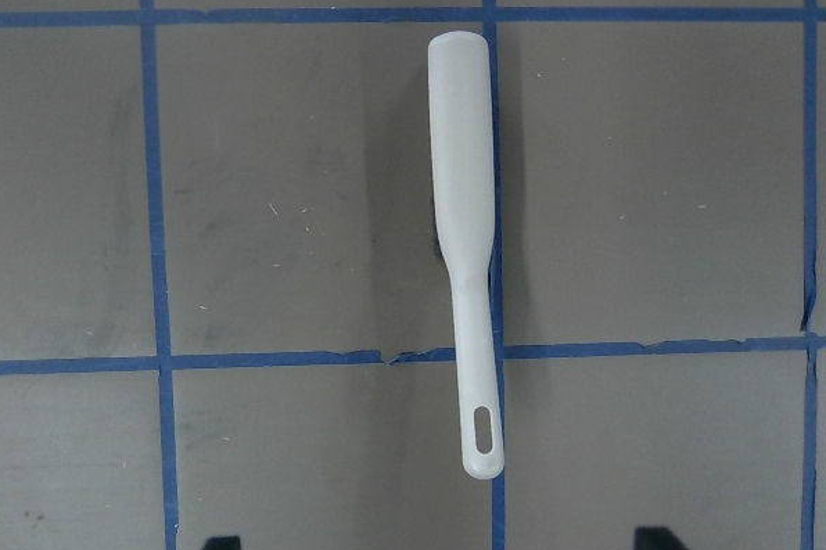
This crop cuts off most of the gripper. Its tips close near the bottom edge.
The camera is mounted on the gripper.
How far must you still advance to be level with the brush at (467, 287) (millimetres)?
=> 250 mm.
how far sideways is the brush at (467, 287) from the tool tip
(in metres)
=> 0.037 m to the right.
